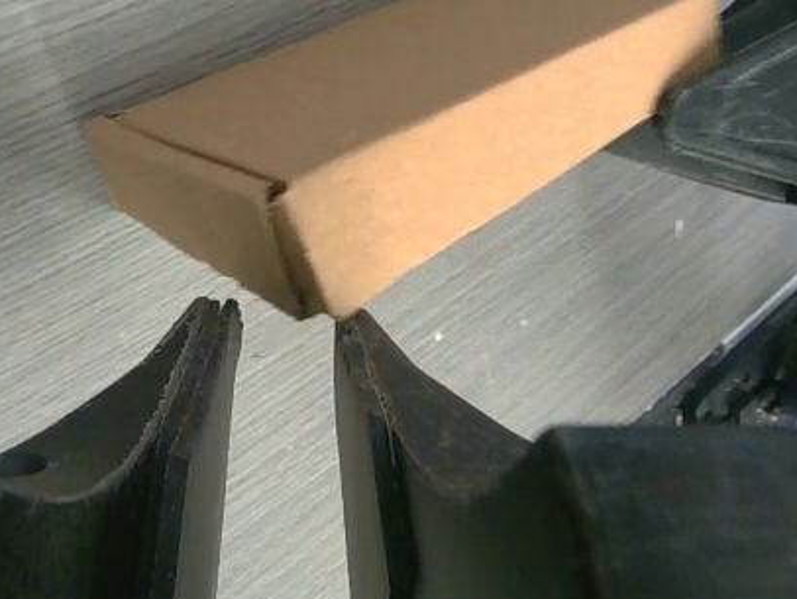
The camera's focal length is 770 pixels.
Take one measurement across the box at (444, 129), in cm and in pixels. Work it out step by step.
Real span ≈ 14.3 cm
Edge pixels: (164, 239), (717, 23)
Apparent span = √((717 - 164)² + (239 - 23)²) = 594 px
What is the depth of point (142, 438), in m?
0.08
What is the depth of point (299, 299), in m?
0.14
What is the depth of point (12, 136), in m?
0.18
